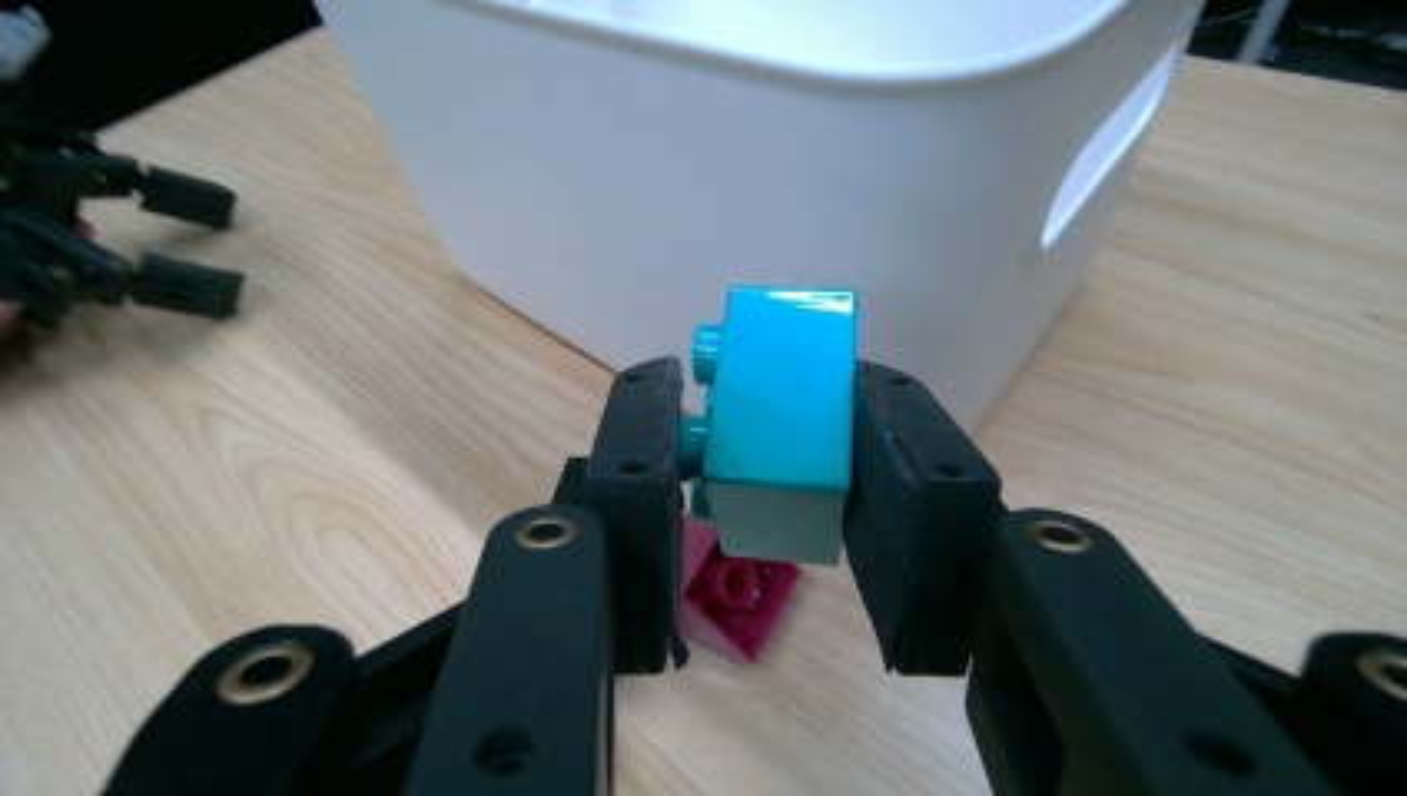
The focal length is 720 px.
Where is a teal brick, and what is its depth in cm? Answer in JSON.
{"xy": [781, 426], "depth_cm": 9.7}
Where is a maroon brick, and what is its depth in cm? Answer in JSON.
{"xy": [741, 601], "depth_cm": 20.2}
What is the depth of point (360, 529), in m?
0.253
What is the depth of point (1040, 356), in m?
0.267
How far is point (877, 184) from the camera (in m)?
0.135
